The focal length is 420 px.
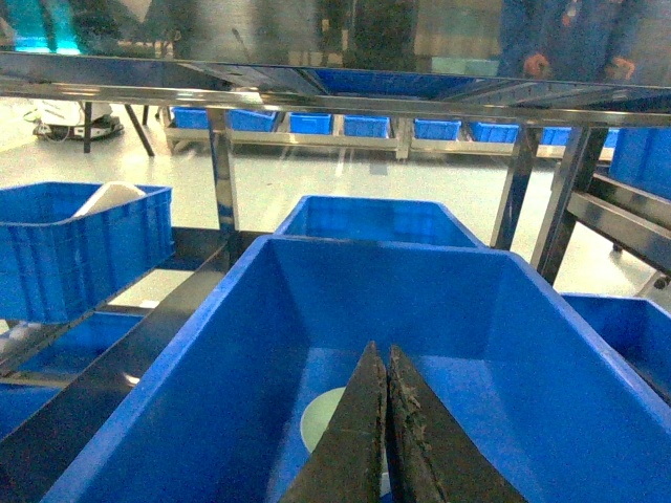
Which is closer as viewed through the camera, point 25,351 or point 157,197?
point 25,351

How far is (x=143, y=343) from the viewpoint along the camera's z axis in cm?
60.5

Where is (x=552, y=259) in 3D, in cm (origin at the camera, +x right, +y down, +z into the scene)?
(45.1, -0.6, 91.2)

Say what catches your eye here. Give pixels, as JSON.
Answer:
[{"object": "bowl", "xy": [322, 414]}]

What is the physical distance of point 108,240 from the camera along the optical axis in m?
0.750

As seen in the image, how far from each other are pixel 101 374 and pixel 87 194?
0.668 metres

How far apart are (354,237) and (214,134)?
14.94 inches

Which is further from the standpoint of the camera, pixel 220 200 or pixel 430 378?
pixel 220 200

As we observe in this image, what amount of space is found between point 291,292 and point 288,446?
0.702ft

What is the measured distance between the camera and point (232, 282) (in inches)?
16.90

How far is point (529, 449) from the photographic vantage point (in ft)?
1.472

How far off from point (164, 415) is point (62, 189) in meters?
0.946

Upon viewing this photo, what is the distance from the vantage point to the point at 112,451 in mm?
229

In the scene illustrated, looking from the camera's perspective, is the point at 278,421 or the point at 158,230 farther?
the point at 158,230

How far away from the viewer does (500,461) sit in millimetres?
454

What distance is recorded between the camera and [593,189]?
83.2cm

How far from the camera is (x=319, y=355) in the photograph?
2.002 ft

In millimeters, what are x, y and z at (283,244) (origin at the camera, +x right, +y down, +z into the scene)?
(-81, -24, 576)
